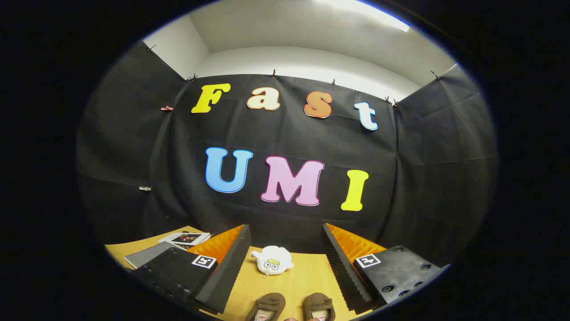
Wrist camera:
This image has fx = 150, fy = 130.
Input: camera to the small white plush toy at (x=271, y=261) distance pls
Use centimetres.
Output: 46.5 cm
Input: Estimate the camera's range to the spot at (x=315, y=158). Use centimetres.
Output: 90.3 cm
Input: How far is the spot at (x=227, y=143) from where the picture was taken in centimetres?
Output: 90.6 cm
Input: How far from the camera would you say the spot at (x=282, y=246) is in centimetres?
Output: 80.3 cm
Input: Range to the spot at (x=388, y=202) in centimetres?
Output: 87.3 cm
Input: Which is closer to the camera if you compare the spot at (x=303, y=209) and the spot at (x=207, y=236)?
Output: The spot at (x=207, y=236)
